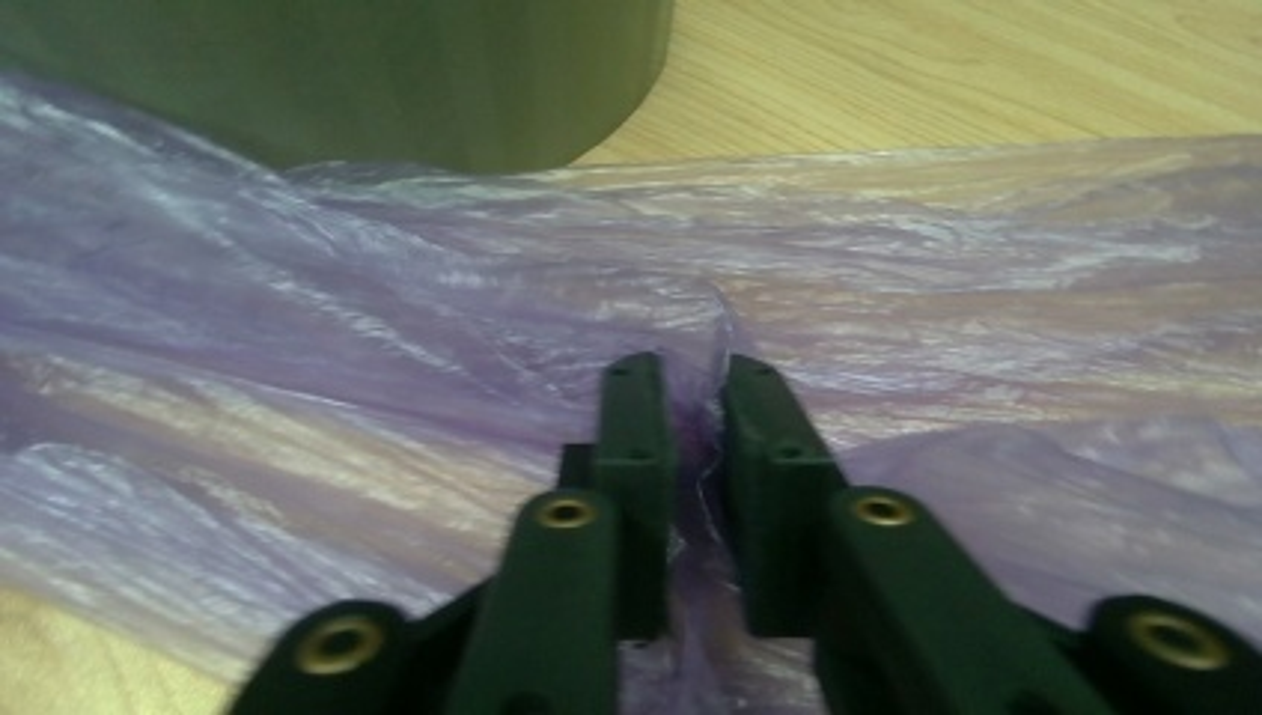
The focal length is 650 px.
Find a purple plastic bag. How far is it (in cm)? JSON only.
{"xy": [447, 344], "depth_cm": 10.9}
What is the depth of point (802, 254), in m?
0.128
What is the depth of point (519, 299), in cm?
11.7
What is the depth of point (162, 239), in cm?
11.6
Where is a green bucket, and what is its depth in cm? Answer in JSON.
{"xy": [343, 75], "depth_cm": 11.6}
